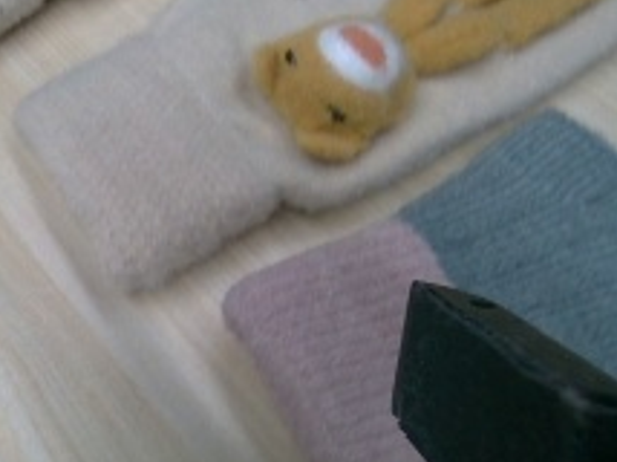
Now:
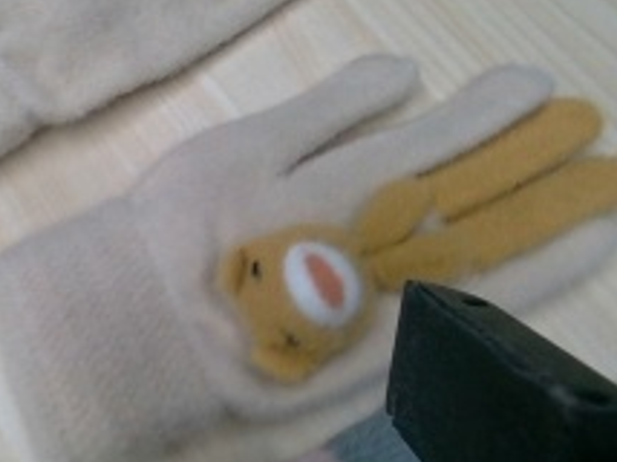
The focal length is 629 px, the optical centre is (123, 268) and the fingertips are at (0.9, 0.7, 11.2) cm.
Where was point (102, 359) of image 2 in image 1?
[145, 161]
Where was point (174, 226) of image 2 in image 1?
[199, 43]
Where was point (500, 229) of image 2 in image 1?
[527, 7]
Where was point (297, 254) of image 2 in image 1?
[331, 29]
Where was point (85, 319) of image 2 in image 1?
[121, 130]
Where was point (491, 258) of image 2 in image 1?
[523, 32]
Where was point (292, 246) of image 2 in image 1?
[324, 28]
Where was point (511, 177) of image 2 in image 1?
out of view
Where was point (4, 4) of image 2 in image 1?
out of view
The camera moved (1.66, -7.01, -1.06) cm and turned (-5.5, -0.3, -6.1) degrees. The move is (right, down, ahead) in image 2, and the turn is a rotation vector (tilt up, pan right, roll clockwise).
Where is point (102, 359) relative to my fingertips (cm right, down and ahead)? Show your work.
Same point in image 1: (145, 161)
Lens distortion: small
Corrected for the turn = (145, 161) rotated by (5.5, 0.3, 6.1) degrees = (164, 101)
Shift in y = 101 − 359 = -258 px
Pixels from centre = 101 − 268 = -167 px
Depth = (focal length × move down − pixels from centre × move ahead) / shift = (629 × (-7.01) − (-167) × (-1.06)) / (-258) = (-4409.29 − 177.02) / (-258) = -4586.31 / (-258) = 17.8 cm
Right of the camera = (x − centre x) × depth / focal length = (102 − 123) × 17.8 / 629 = -0.6 cm
Down from the camera = (y − centre y) × depth / focal length = (359 − 268) × 17.8 / 629 = 2.6 cm
Offset = (right, down, depth) − fingertips = (-0.6, 2.6, 17.8) − (0.9, 0.7, 11.2) = (-1.5, 1.9, 6.6) cm
Between the fingers? no
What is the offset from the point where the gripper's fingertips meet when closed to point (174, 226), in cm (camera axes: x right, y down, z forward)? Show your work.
Same point in image 1: (199, 43)
Lens distortion: small
Corrected for the turn = (199, 43) rotated by (5.5, 0.3, 6.1) degrees = (233, -18)
Shift in y = -18 − 226 = -244 px
Pixels from centre = -18 − 268 = -286 px
Depth = (focal length × move down − pixels from centre × move ahead) / shift = (629 × (-7.01) − (-286) × (-1.06)) / (-244) = (-4409.29 − 303.16) / (-244) = -4712.45 / (-244) = 19.3 cm
Right of the camera = (x − centre x) × depth / focal length = (174 − 123) × 19.3 / 629 = 1.6 cm
Down from the camera = (y − centre y) × depth / focal length = (226 − 268) × 19.3 / 629 = -1.3 cm
Offset = (right, down, depth) − fingertips = (1.6, -1.3, 19.3) − (0.9, 0.7, 11.2) = (0.7, -2.0, 8.1) cm
Between the fingers? no
